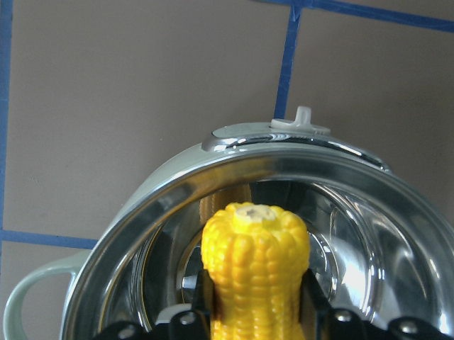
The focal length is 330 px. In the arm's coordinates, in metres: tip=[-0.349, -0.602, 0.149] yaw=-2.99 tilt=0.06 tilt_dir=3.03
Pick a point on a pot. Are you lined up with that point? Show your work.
Pot: at (381, 251)
Where the gripper would land: (254, 288)
Gap right in the picture: about 0.102 m
Gap up in the picture: about -0.012 m, after correcting for the viewing angle (in raw pixels, the point is above the landing spot)
Picture right, in the arm's axes = (cos(yaw), sin(yaw)) = (cos(-2.99), sin(-2.99)) = (-0.989, -0.151)
Picture up, in the arm's axes = (-sin(yaw), cos(yaw)) = (0.151, -0.989)
Move = gap right * picture right + gap up * picture up = 0.102 * (-0.989, -0.151) + (-0.012) * (0.151, -0.989) = (-0.103, -0.004) m
Target = tip + move = (-0.349, -0.602) + (-0.103, -0.004) = (-0.452, -0.606) m
Length of the move = sqrt((-0.103)^2 + (-0.004)^2) = 0.103 m
Lined up (within 0.02 m)? 0.103 >= 0.02, so no
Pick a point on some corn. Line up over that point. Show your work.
Corn: at (254, 244)
Where the gripper would land: (254, 288)
Gap right in the picture: about -0.003 m
Gap up in the picture: about 0.029 m
Picture right, in the arm's axes = (cos(yaw), sin(yaw)) = (cos(-2.99), sin(-2.99)) = (-0.989, -0.151)
Picture up, in the arm's axes = (-sin(yaw), cos(yaw)) = (0.151, -0.989)
Move = gap right * picture right + gap up * picture up = -0.003 * (-0.989, -0.151) + 0.029 * (0.151, -0.989) = (0.007, -0.028) m
Target = tip + move = (-0.349, -0.602) + (0.007, -0.028) = (-0.342, -0.630) m
Length of the move = sqrt(0.007^2 + (-0.028)^2) = 0.029 m
Lined up before moving (within 0.02 m)? 0.029 >= 0.02, so no
